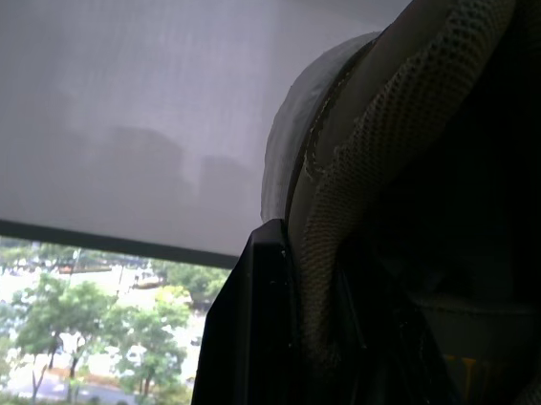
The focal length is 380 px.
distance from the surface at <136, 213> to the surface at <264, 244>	74.6 centimetres.
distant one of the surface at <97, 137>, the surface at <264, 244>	The surface at <97, 137>.
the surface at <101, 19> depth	75.5 centimetres.
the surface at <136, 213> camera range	76.8 centimetres.
